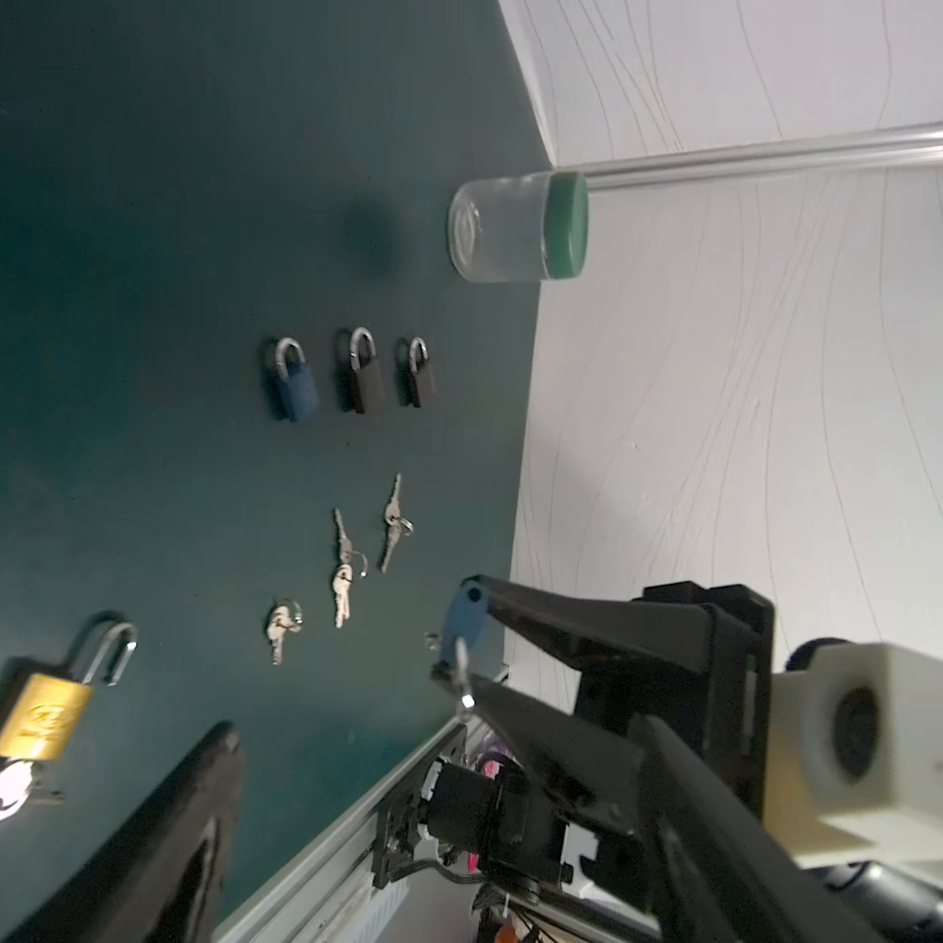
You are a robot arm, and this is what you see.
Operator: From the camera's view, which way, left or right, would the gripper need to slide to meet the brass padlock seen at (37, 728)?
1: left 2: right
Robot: 1
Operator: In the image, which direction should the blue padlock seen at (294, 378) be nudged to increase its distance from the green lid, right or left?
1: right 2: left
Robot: 2
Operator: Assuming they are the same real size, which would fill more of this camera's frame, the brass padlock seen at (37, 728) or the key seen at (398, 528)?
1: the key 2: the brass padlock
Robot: 2
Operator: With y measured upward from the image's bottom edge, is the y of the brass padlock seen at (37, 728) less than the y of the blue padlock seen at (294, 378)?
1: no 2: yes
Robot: 2
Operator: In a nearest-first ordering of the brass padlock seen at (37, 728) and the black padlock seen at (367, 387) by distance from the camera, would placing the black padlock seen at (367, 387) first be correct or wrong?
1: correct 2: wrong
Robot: 2
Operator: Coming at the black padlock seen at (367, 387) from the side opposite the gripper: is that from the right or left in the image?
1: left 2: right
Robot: 1
